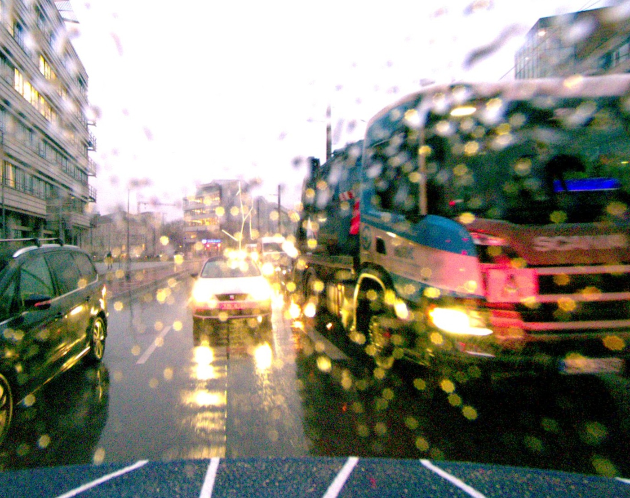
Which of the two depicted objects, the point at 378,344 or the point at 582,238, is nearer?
the point at 582,238

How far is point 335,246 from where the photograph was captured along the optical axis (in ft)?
23.4

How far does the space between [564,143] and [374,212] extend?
2.09m

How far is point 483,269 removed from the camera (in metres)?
3.92

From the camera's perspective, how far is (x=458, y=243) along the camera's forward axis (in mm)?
3825

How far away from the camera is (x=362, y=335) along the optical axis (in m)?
5.70

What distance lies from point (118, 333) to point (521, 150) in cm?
755

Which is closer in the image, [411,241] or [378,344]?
[411,241]

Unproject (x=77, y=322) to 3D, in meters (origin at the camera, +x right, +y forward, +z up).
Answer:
(-2.93, 4.54, -0.91)

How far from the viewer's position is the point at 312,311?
28.1 ft

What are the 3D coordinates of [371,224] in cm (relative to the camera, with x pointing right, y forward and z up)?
(61, 517, 30)

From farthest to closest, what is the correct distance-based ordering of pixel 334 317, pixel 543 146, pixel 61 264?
pixel 334 317
pixel 543 146
pixel 61 264

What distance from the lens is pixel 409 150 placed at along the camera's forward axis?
4.29 m

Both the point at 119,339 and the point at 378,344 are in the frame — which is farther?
the point at 119,339

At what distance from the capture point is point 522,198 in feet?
16.5

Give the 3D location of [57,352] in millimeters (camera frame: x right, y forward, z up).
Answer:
(-2723, 3833, -1104)

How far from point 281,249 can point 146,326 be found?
2018 cm

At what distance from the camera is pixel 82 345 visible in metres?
4.63

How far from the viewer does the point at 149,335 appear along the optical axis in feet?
26.1

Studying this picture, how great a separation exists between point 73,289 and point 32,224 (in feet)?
99.7

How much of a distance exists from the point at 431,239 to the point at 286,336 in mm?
4637

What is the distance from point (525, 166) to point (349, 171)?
2.34 m

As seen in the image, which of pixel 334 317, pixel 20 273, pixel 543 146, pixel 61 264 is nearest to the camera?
pixel 20 273
